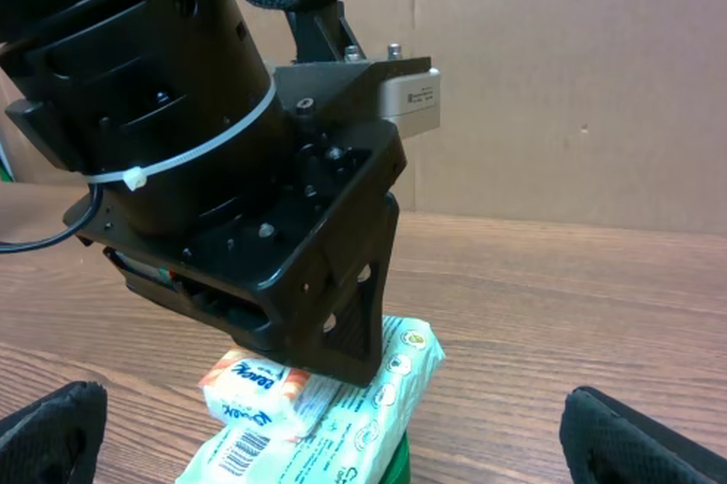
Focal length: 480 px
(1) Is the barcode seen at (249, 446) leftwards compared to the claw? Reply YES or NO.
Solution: YES
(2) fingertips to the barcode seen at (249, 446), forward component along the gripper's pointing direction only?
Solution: 2 in
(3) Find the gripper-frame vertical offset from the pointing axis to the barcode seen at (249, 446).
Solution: down 3 in
